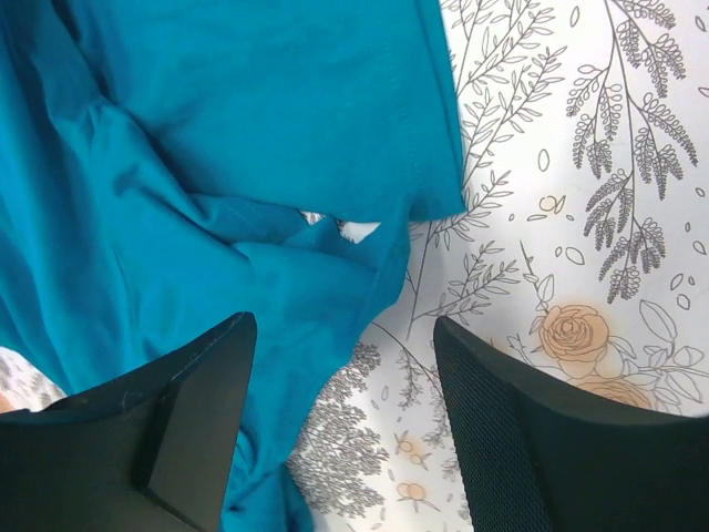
### How far is the surface at (371, 358) away from the surface at (298, 45)?
a. 14.3 centimetres
b. 22.1 centimetres
a

### Which of these two is further from the camera: the surface at (298, 45), the surface at (108, 103)?
a. the surface at (108, 103)
b. the surface at (298, 45)
a

### Could you figure out which of the surface at (663, 26) and the surface at (371, 358) is farther away?
a. the surface at (371, 358)
b. the surface at (663, 26)
a

### Based on this photo, what's the distance between the surface at (108, 103) and the surface at (663, 26)?
a. 22.0 centimetres
b. 13.1 centimetres
c. 7.8 centimetres
a

### What's the spatial distance between the surface at (369, 300) and the surface at (308, 224)?
a. 1.2 centimetres
b. 0.6 centimetres
c. 2.4 centimetres
d. 4.9 centimetres
d

